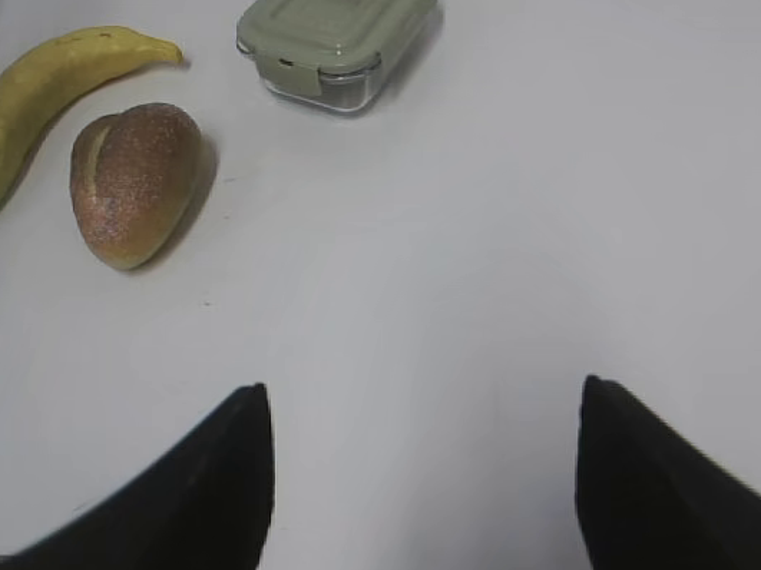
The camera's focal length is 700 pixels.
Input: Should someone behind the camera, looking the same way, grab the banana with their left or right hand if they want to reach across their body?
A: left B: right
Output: B
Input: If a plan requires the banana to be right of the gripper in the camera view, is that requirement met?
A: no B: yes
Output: A
